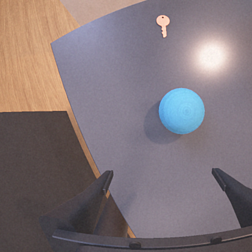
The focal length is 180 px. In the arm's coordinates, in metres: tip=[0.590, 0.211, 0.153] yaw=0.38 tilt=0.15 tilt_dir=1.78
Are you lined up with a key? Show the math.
Key: at (163, 23)
Where the gripper would land: (155, 142)
Error right in the image ≈ 0.018 m
Error up in the image ≈ 0.206 m
Image right, in the arm's axes = (cos(yaw), sin(yaw)) = (cos(0.38), sin(0.38)) = (0.929, 0.371)
Image up, in the arm's axes = (-sin(yaw), cos(yaw)) = (-0.371, 0.929)
Move = error right × image right + error up × image up = 0.018 × (0.929, 0.371) + 0.206 × (-0.371, 0.929) = (-0.060, 0.198) m
New position = tip + move = (0.590, 0.211) + (-0.060, 0.198) = (0.530, 0.409) m
Distance to move = √((-0.060)² + 0.198²) = 0.207 m
Lined up (within 0.02 m)? 0.207 ≥ 0.02, so no
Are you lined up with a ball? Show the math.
Ball: at (181, 111)
Where the gripper would land: (155, 142)
Error right in the image ≈ 0.032 m
Error up in the image ≈ 0.052 m
Image right, in the arm's axes = (cos(yaw), sin(yaw)) = (cos(0.38), sin(0.38)) = (0.929, 0.371)
Image up, in the arm's axes = (-sin(yaw), cos(yaw)) = (-0.371, 0.929)
Move = error right × image right + error up × image up = 0.032 × (0.929, 0.371) + 0.052 × (-0.371, 0.929) = (0.010, 0.060) m
New position = tip + move = (0.590, 0.211) + (0.010, 0.060) = (0.600, 0.271) m
Distance to move = √(0.010² + 0.060²) = 0.061 m
Lined up (within 0.02 m)? 0.061 ≥ 0.02, so no
